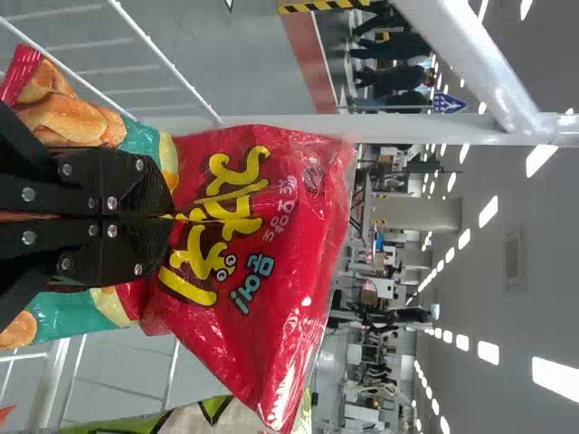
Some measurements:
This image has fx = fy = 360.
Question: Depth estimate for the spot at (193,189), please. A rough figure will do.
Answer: It's roughly 21 cm from the lens.

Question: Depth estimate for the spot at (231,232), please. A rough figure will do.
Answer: It's roughly 19 cm from the lens.

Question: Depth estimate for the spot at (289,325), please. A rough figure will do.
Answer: It's roughly 17 cm from the lens.

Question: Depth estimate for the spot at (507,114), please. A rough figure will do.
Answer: It's roughly 19 cm from the lens.

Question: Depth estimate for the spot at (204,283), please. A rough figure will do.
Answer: It's roughly 19 cm from the lens.

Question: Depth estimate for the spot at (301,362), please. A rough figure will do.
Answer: It's roughly 17 cm from the lens.

